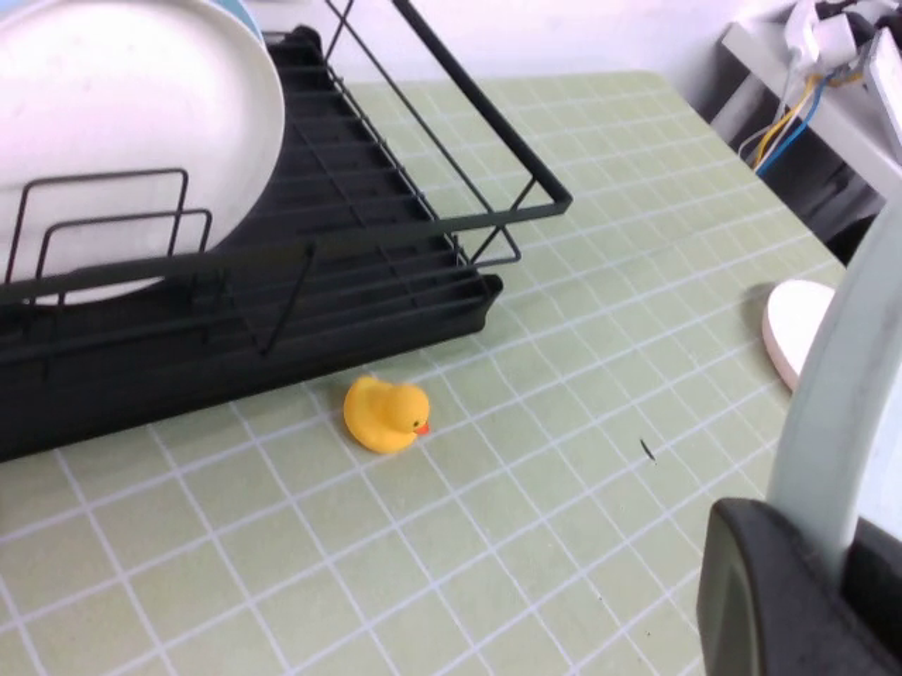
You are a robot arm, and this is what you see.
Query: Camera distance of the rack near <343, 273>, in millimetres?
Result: Seen from the camera, the rack near <343, 273> lies at a depth of 602 mm.
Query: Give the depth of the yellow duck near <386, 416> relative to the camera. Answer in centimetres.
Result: The range from the camera to the yellow duck near <386, 416> is 51.3 cm.
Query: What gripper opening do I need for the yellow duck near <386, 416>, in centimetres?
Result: The yellow duck near <386, 416> has a width of 5.2 cm.
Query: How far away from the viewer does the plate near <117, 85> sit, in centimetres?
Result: From where the picture was taken, the plate near <117, 85> is about 42.9 cm away.
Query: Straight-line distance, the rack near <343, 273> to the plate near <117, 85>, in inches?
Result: The segment joining the rack near <343, 273> and the plate near <117, 85> has a length of 8.3 in.
